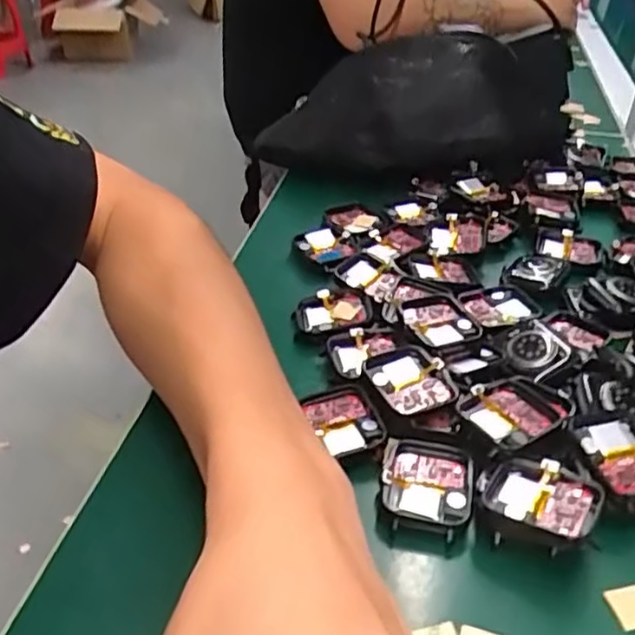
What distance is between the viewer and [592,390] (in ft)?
1.069

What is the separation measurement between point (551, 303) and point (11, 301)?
30.5 cm

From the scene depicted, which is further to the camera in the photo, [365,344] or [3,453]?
[3,453]

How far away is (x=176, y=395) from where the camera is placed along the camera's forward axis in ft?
0.983

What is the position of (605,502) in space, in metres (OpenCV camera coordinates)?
(0.116, 0.074, 0.270)

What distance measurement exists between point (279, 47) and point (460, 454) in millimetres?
916

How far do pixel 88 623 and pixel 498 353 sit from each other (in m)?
0.229

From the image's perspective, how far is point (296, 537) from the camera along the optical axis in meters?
0.207

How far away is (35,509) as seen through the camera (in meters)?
1.197

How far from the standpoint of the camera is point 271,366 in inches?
11.84

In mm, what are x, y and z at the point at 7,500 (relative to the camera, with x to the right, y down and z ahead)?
(-555, 327, 1204)

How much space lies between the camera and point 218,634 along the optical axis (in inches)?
7.13

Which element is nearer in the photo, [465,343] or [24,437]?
[465,343]

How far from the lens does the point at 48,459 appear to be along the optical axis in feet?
4.197

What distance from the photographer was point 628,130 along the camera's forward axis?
64.8 cm

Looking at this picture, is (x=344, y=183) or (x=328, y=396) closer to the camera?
(x=328, y=396)

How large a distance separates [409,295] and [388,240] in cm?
7.3

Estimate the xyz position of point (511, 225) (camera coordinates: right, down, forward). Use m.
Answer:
(0.136, -0.064, 0.472)

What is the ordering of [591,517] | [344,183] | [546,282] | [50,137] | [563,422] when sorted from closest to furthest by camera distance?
[591,517], [563,422], [50,137], [546,282], [344,183]

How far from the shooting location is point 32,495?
1.218 meters

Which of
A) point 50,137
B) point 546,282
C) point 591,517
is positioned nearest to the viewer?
point 591,517

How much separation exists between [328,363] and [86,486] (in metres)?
1.021
